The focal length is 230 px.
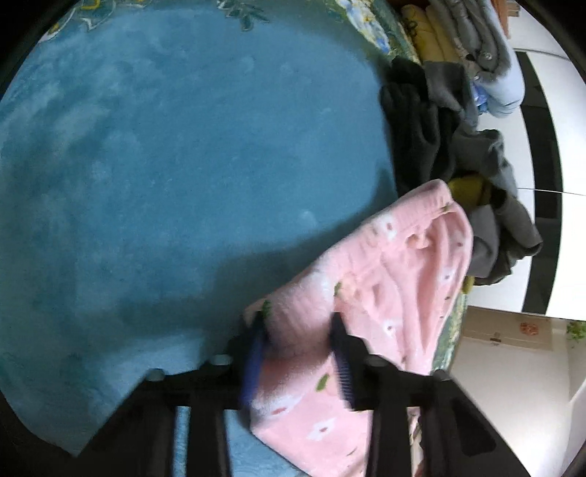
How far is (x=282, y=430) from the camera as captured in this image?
144mm

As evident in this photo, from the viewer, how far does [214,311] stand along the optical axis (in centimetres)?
11.3

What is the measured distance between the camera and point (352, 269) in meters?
0.17

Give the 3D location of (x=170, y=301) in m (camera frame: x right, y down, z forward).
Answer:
(-0.061, 0.022, 0.096)

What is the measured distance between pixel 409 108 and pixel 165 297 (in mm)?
360

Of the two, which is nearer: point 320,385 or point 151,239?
point 151,239

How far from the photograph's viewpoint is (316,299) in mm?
115

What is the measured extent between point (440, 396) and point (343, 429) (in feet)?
0.73

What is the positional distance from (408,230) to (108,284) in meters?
0.25

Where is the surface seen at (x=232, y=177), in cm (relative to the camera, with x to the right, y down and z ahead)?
(-3.4, -4.3, 11.5)

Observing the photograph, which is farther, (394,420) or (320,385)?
(320,385)

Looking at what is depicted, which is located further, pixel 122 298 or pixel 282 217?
pixel 282 217

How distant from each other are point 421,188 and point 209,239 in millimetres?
248

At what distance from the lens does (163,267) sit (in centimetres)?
9.3

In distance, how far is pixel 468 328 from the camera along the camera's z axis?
2.26 metres

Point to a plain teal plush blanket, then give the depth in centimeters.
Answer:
(176, 154), 9.2 centimeters

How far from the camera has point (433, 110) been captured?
8.91 inches

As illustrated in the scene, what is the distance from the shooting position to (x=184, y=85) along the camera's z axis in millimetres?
86
